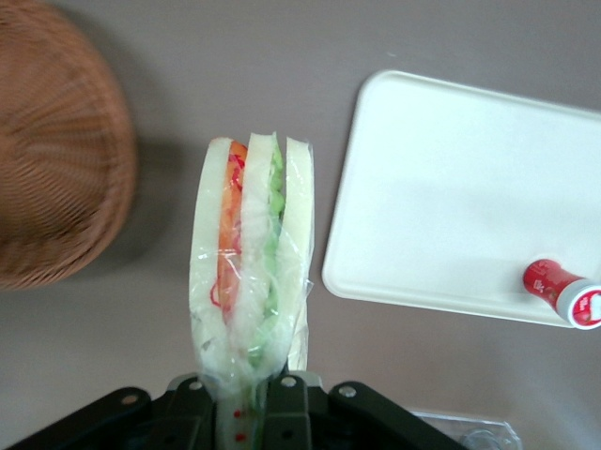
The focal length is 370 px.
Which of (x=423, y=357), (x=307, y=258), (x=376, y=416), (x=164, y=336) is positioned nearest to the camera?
(x=376, y=416)

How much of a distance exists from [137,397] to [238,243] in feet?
0.180

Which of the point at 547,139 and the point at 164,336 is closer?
the point at 547,139

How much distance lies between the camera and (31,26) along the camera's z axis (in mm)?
316

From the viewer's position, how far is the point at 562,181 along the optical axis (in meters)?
0.433

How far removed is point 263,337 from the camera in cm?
11.3

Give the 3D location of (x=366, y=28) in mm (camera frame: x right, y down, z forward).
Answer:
(66, -208, 375)

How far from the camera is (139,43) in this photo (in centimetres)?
36.8

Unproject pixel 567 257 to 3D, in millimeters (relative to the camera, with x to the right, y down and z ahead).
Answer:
(339, 35, 464)

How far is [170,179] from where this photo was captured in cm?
41.0

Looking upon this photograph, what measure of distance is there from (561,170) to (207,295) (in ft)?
1.537

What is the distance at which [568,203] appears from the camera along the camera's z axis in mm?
442

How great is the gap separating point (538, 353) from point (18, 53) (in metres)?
0.715

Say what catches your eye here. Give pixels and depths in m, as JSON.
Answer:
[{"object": "sandwich", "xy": [253, 271], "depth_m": 0.117}]

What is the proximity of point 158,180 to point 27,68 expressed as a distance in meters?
0.157

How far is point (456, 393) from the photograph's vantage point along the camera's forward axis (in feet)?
1.713

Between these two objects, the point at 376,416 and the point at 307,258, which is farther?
the point at 307,258

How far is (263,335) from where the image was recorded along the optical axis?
0.113 meters
